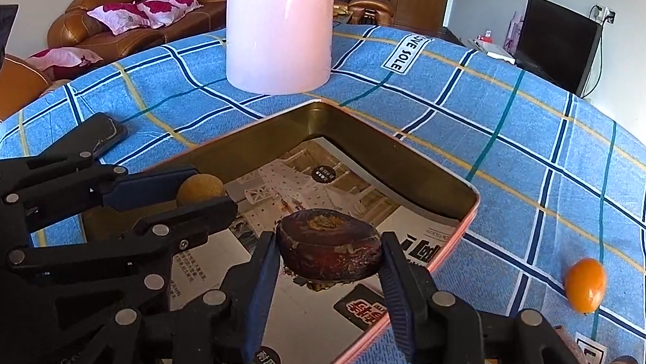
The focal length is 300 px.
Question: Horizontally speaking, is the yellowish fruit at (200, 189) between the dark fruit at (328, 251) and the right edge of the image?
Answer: No.

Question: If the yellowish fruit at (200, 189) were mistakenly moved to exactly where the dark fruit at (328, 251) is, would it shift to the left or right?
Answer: Right.

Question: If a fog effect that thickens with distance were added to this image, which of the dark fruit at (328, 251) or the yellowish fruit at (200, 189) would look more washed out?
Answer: The yellowish fruit.

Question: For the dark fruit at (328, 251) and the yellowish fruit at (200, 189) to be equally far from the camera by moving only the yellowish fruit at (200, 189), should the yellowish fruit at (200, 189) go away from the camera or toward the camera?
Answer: Toward the camera.

